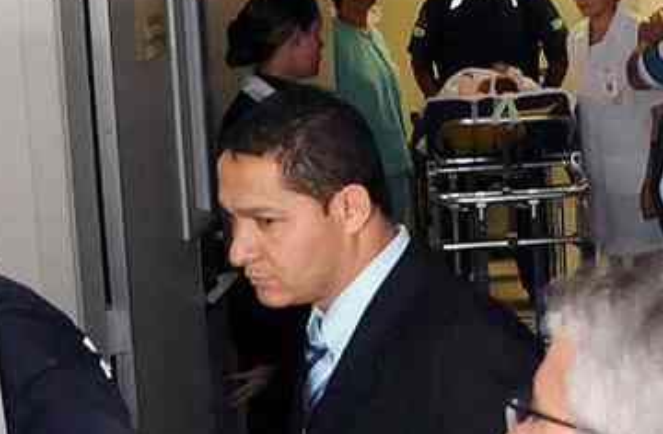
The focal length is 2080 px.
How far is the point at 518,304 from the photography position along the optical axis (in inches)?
435

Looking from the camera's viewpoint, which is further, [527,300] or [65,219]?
[527,300]

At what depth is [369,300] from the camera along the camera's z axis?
320 cm

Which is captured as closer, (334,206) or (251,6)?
(334,206)

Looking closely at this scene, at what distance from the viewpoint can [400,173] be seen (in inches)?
361

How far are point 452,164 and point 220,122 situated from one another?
277 cm

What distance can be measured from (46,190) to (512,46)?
27.6 feet

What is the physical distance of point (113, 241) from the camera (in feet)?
13.0

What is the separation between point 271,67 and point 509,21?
5.66 m

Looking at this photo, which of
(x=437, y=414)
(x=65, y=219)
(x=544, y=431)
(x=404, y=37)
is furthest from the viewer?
(x=404, y=37)

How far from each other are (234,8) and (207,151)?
7.14 ft

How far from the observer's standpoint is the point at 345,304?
324 centimetres

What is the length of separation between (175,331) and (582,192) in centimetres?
430

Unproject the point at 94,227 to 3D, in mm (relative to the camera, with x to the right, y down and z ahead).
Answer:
(-434, 18, 3812)

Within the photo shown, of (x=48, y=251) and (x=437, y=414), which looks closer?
(x=437, y=414)

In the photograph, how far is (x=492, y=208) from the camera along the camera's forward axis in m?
11.0

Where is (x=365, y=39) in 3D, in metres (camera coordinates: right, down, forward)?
(0.16, -0.83, 9.80)

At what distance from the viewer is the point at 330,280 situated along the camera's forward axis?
3.26m

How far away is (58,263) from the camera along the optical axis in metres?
3.68

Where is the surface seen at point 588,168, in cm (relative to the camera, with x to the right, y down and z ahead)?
(106, -20, 863)

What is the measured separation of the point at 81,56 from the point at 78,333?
4.11 ft

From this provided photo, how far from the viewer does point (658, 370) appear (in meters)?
1.95

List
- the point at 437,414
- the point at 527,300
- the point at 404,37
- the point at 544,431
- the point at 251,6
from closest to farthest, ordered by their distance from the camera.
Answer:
the point at 544,431, the point at 437,414, the point at 251,6, the point at 527,300, the point at 404,37
